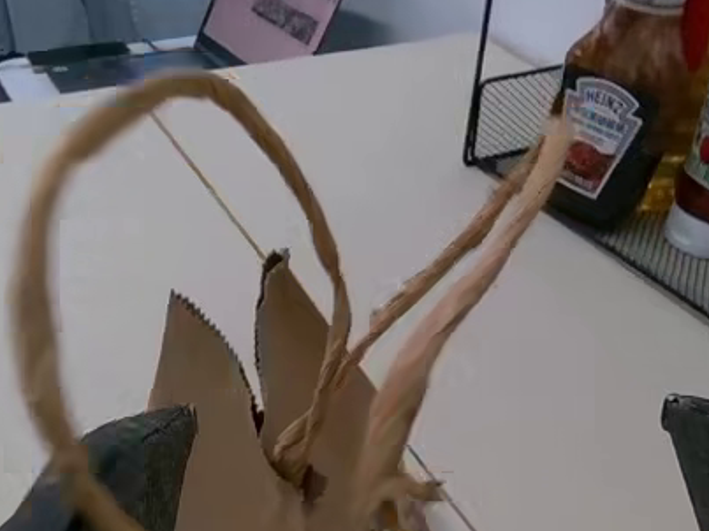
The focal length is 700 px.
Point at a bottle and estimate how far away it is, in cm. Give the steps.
Location: (625, 71)
Opposite edges: (565, 62), (682, 92)
Apparent size = √((682 - 565)² + (92 - 62)²) = 121 px
Actual size ≈ 7.3 cm
Distance from the camera = focal length · actual size / apparent size = 700 · 7.3 / 121 = 42.2 cm
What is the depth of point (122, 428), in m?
0.085
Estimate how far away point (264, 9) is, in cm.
94.5
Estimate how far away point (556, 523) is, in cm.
28.7
